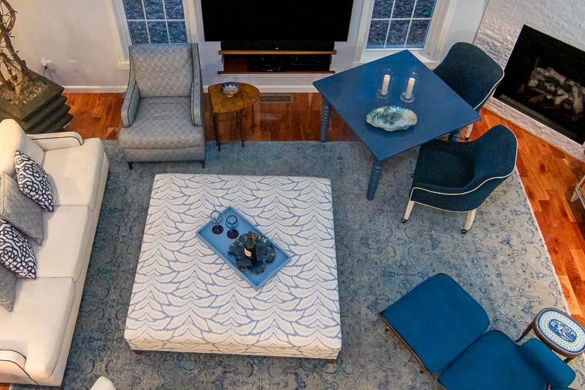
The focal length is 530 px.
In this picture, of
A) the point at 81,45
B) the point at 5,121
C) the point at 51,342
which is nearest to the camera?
the point at 51,342

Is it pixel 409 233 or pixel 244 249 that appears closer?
pixel 244 249

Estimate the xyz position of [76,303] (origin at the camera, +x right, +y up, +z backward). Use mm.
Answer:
(-1580, -790, -3772)

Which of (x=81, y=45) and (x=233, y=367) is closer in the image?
(x=233, y=367)

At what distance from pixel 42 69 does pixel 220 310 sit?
3463 mm

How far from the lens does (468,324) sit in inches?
142

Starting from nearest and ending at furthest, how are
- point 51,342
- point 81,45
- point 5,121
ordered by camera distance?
point 51,342
point 5,121
point 81,45

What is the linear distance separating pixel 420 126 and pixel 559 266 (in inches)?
62.3

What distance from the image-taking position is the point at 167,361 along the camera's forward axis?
12.4 ft

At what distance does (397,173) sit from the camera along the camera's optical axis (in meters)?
5.04

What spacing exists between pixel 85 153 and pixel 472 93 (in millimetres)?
3379

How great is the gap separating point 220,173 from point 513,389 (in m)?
2.80

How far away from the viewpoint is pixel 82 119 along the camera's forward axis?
5.34m

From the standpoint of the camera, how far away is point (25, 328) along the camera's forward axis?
337cm

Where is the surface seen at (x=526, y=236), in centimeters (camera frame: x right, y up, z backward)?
(194, -34, -465)

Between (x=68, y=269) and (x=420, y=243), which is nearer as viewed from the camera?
(x=68, y=269)

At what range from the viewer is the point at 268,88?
5648mm

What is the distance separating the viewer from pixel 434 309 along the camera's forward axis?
3658 mm

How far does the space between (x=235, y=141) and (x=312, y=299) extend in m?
2.06

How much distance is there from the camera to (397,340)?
3999mm

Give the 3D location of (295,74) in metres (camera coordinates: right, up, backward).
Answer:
(0.02, 1.26, -5.53)

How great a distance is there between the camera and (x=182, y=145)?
15.0 ft

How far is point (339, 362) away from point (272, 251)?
3.01 feet
